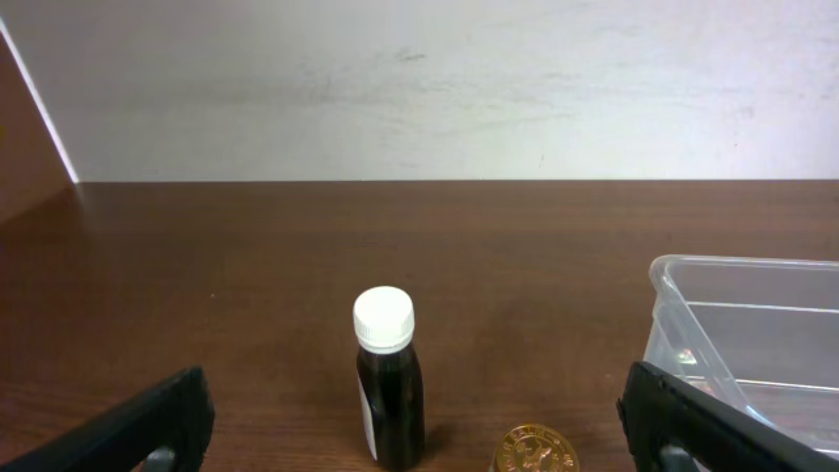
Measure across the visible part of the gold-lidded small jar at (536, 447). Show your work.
Physical size ≈ 3.7 cm
Edge pixels: (496, 447), (572, 447)
Size in pixels = 572 - 496 = 76 px
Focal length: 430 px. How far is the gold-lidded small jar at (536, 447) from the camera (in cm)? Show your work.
Depth = focal length · physical size / size in pixels = 430 · 3.7 / 76 = 20.9 cm
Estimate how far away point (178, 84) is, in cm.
56.7
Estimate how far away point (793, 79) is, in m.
0.54
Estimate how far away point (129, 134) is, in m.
0.60
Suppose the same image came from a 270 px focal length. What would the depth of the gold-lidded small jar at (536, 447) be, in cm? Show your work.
Depth = focal length · physical size / size in pixels = 270 · 3.7 / 76 = 13.1 cm
